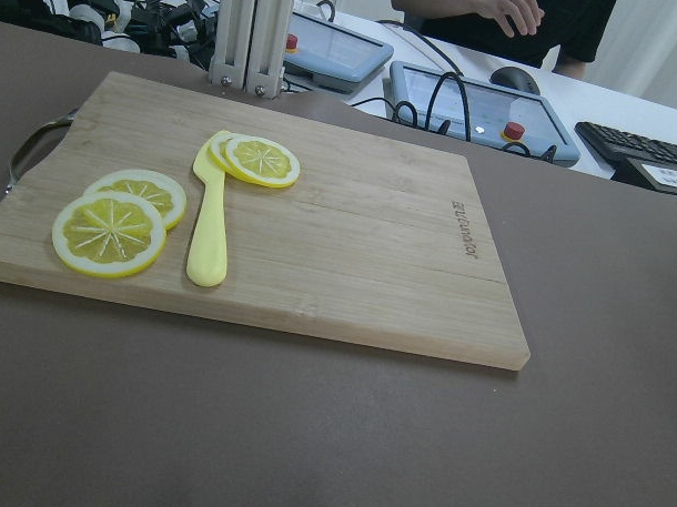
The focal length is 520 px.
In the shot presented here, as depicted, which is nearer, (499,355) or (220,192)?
(499,355)

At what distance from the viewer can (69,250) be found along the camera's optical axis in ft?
0.922

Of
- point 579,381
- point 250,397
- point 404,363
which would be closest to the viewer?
point 250,397

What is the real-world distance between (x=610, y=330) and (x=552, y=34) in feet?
3.326

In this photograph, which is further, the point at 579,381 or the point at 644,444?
the point at 579,381

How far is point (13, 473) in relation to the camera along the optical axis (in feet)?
0.704

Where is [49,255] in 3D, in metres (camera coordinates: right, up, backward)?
(-0.157, -0.001, -0.281)

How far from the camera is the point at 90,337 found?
0.889 ft

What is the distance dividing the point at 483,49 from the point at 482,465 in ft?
3.662

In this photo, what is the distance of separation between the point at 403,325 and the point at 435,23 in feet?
3.397

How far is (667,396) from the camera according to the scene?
13.67 inches

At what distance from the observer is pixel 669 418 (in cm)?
33.3

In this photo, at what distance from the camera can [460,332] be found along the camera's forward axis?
0.319 metres

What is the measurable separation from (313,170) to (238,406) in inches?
8.27

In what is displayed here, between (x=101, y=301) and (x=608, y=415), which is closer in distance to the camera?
(x=101, y=301)

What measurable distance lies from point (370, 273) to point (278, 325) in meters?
0.074

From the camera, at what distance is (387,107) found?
2.588 feet

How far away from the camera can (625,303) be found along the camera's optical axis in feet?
1.360

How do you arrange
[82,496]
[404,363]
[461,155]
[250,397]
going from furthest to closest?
1. [461,155]
2. [404,363]
3. [250,397]
4. [82,496]

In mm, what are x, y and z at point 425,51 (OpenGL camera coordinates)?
(178, 413, -1059)

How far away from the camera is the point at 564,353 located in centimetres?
35.3

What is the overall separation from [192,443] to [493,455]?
0.158m

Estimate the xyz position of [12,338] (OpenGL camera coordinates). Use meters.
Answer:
(-0.163, -0.043, -0.259)
